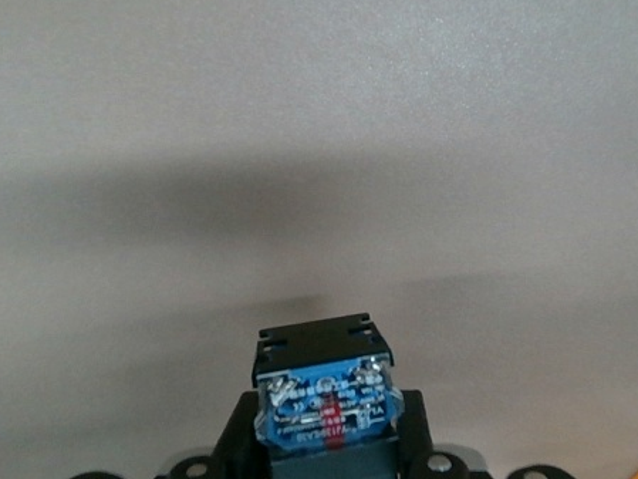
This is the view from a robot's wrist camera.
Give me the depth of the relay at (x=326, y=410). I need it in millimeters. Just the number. 132
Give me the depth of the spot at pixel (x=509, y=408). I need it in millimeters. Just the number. 208
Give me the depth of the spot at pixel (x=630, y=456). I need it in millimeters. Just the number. 211
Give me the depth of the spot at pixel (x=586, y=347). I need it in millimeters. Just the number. 202
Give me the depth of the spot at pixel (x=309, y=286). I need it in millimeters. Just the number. 200
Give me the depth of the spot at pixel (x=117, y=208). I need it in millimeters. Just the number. 196
